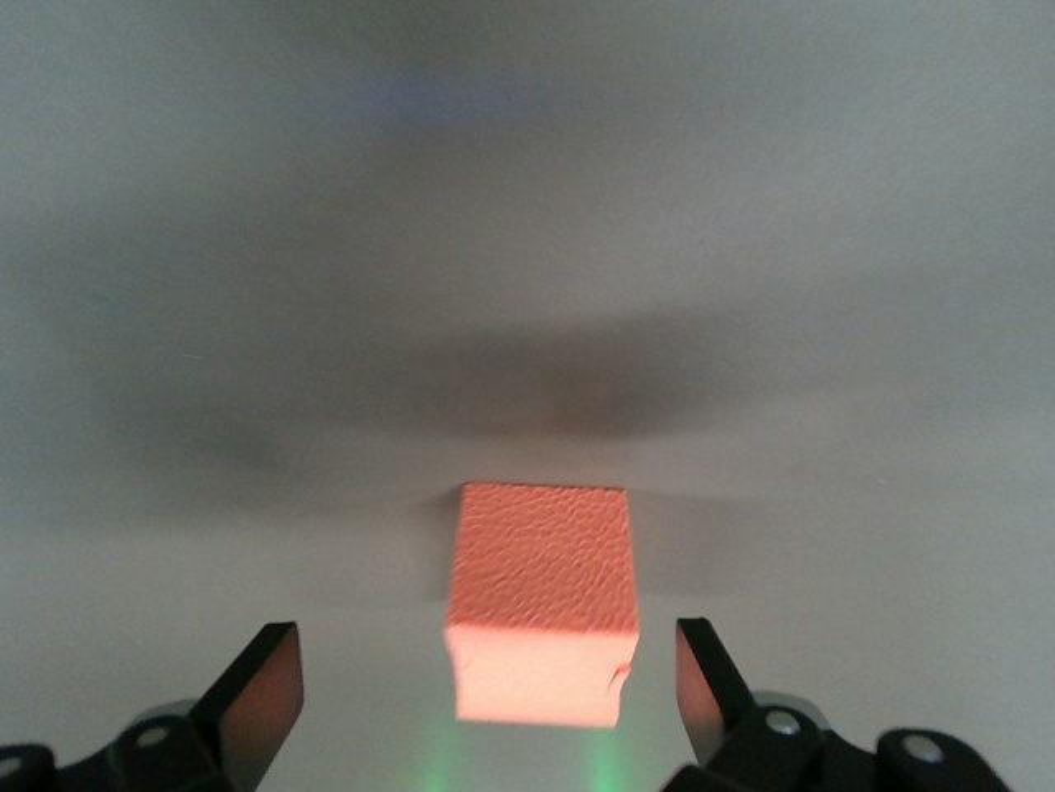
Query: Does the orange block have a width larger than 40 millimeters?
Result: Yes.
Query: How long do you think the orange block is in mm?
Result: 88
